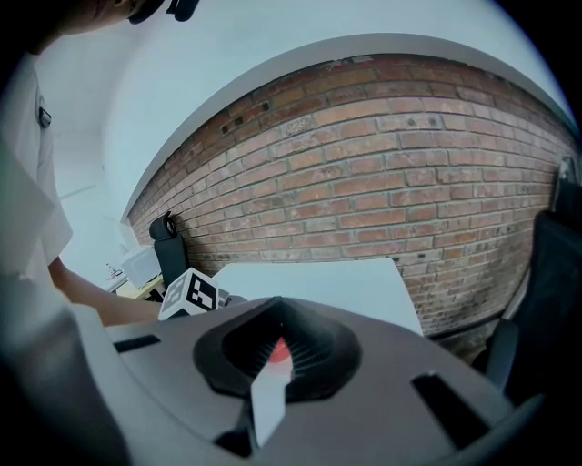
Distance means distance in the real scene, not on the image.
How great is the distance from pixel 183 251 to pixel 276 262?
50.9 centimetres

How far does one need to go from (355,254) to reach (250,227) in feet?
1.425

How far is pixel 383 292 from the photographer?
315 millimetres

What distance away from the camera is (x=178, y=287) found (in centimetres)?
15.4

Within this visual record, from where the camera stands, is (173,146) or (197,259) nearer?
(173,146)

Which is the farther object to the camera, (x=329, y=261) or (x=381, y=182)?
(x=329, y=261)

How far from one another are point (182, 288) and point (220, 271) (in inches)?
23.44

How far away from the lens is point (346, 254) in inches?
19.11

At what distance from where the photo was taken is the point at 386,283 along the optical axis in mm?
338

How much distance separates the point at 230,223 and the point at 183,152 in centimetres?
45.7

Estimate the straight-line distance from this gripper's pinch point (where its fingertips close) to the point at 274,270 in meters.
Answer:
0.477

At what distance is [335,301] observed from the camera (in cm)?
34.6

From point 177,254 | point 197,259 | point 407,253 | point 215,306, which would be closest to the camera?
point 215,306

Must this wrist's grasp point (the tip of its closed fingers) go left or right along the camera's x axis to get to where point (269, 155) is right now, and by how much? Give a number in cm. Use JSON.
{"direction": "left", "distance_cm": 6.4}

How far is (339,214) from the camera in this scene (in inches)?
17.37

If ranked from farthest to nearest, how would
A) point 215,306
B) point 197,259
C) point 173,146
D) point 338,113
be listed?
point 197,259
point 173,146
point 338,113
point 215,306

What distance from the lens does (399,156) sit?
31.1cm

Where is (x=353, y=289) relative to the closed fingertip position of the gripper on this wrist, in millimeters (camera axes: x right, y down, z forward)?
(190, 117, 257)

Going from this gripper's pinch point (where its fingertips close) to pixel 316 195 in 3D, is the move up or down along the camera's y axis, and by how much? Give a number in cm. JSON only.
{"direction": "up", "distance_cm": 17.3}

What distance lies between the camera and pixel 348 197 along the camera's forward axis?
1.349ft

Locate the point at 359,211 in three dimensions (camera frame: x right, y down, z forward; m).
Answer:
(0.225, -0.065, 0.416)

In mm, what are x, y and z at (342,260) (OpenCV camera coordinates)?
(199, 111, 502)

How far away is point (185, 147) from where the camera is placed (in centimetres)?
52.2

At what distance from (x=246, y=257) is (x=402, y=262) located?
67.3cm

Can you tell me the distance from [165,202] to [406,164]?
1264mm

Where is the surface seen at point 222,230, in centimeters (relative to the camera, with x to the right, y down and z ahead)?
(-33.6, -0.4, 64.3)

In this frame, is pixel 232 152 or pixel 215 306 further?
pixel 232 152
